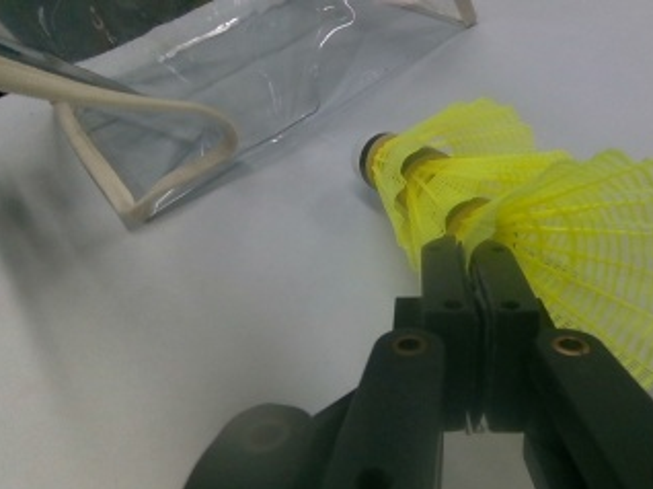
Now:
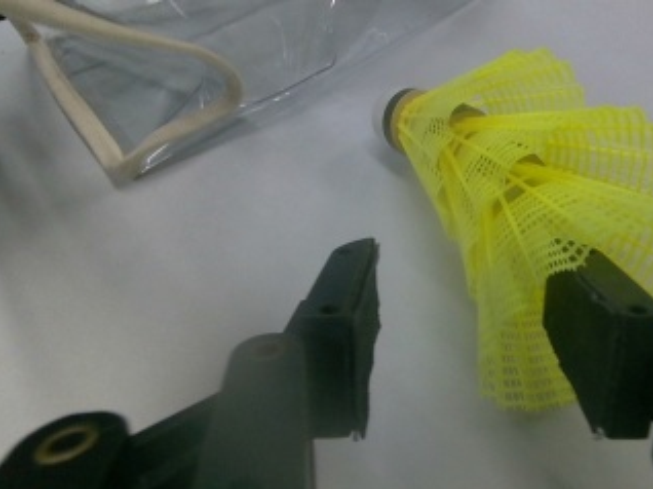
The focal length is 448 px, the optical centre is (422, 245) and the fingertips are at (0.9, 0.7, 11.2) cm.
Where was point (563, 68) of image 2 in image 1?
[508, 112]
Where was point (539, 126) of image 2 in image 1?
[475, 174]
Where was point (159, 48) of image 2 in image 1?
[161, 109]
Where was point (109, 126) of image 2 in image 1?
[123, 176]
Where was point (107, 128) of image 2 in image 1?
[121, 178]
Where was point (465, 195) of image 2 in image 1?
[420, 234]
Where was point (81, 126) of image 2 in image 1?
[98, 177]
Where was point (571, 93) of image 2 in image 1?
[520, 131]
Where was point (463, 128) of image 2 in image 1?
[424, 171]
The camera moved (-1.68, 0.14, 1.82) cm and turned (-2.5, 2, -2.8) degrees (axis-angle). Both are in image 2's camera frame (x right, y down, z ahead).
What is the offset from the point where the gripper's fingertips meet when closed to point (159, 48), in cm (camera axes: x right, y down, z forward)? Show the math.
In image 1: (161, 109)
Lens distortion: small
Corrected for the turn = (161, 109) rotated by (2.5, -2, 2.8) degrees = (143, 71)
Parallax in y = 71 - 48 = 23 px
Pixels from centre = 71 - 245 = -174 px
Depth = (focal length * move down - pixels from centre * move ahead) / parallax = (448 * 0.14 - (-174) * 1.82) / 23 = (62.72 - (-316.68)) / 23 = 379.4 / 23 = 16.5 cm
Right of the camera ≈ -9.8 cm
Down from the camera ≈ -7.4 cm
From the fingertips = (right, down, depth) - fingertips = (-9.8, -7.4, 16.5) - (0.9, 0.7, 11.2) = (-10.7, -8.1, 5.3) cm
Between the fingers? no
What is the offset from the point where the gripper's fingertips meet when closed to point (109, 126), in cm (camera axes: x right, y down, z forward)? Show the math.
In image 1: (123, 176)
Lens distortion: small
Corrected for the turn = (123, 176) rotated by (2.5, -2, 2.8) degrees = (102, 138)
Parallax in y = 138 - 126 = 12 px
Pixels from centre = 138 - 245 = -107 px
Depth = (focal length * move down - pixels from centre * move ahead) / parallax = (448 * 0.14 - (-107) * 1.82) / 12 = (62.72 - (-194.74)) / 12 = 257.46 / 12 = 21.5 cm
Right of the camera ≈ -15.2 cm
Down from the camera ≈ -5.8 cm
From the fingertips = (right, down, depth) - fingertips = (-15.2, -5.8, 21.5) - (0.9, 0.7, 11.2) = (-16.1, -6.5, 10.3) cm
Between the fingers? no
